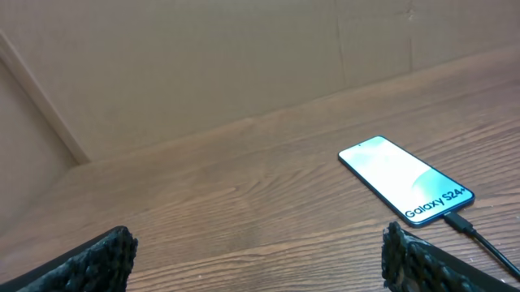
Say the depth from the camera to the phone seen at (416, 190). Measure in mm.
The phone seen at (416, 190) sits about 293 millimeters away.
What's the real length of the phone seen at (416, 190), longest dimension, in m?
It measures roughly 0.156 meters.
